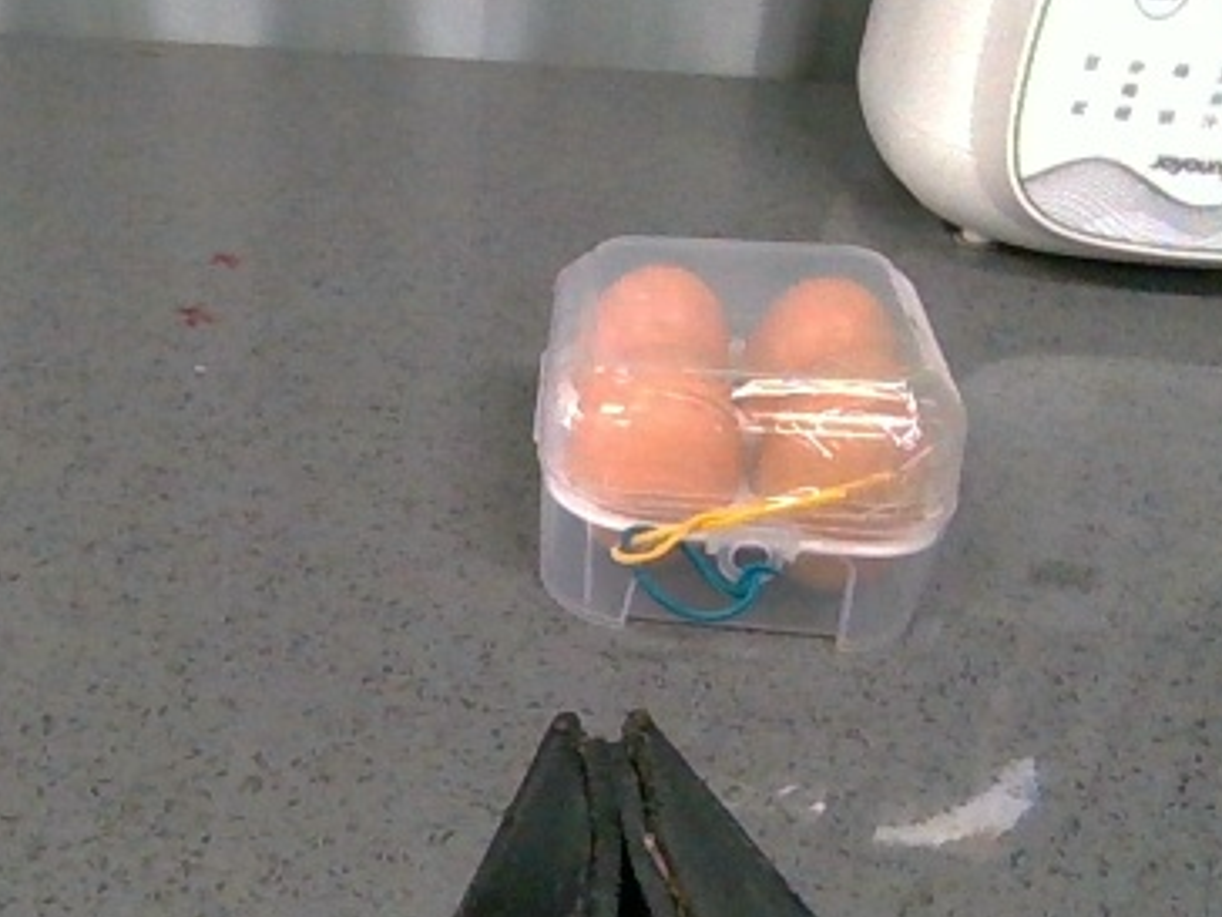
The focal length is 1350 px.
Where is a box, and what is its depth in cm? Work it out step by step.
Location: (750, 408)
Endpoints: (538, 416), (963, 457)
Span in pixels = √((963 - 538)² + (457 - 416)²) = 427 px
True span ≈ 9.9 cm
Distance = focal length · true span / span in pixels = 1350 · 9.9 / 427 = 31.3 cm
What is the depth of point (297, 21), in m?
0.742
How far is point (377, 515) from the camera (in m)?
0.366
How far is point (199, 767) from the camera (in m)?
0.284
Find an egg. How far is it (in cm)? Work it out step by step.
Location: (659, 317)
Endpoints: (592, 317), (723, 317)
Span in pixels = 723 - 592 = 131 px
True span ≈ 3.6 cm
Distance = focal length · true span / span in pixels = 1350 · 3.6 / 131 = 37.1 cm
